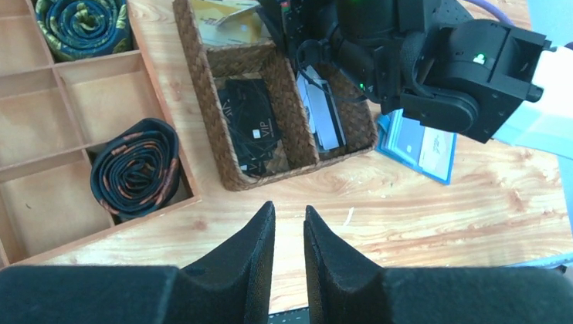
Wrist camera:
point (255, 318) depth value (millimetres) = 77
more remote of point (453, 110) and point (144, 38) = point (144, 38)
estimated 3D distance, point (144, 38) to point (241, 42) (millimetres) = 120
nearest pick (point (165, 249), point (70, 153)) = point (70, 153)
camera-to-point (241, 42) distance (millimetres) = 451
